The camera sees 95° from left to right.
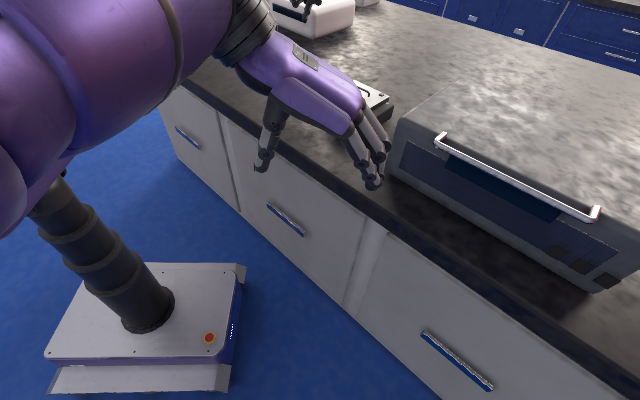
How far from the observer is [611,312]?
0.660 m

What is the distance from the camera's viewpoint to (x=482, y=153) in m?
0.699

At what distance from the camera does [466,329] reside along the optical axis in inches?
35.63

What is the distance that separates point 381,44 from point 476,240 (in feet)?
4.311

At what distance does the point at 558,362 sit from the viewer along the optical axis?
0.724 meters

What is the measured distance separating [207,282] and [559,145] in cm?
135.3

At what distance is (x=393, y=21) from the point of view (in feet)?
6.313

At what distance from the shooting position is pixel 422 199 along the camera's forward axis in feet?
2.835

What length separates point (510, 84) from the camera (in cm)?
139.8

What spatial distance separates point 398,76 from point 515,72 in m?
0.630

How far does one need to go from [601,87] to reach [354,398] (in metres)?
1.872

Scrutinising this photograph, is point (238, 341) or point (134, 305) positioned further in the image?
point (238, 341)

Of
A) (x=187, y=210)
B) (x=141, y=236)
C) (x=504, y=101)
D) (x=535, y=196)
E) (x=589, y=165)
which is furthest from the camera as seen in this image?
(x=187, y=210)

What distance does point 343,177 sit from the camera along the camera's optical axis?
909 mm

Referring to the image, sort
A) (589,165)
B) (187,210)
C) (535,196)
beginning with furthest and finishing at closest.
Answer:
(187,210) → (589,165) → (535,196)

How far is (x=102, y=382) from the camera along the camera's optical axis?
1140 millimetres

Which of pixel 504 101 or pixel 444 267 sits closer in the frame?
pixel 444 267

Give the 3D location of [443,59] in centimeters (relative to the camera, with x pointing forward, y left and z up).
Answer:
(155.4, -65.3, 74.3)

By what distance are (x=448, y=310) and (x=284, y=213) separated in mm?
794

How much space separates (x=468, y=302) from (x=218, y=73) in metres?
1.321

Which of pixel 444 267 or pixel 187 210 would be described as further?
pixel 187 210

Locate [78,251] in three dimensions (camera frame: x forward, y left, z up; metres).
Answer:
(0.797, 0.655, -0.140)

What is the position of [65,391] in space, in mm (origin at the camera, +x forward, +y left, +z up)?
(1113, 963, -725)
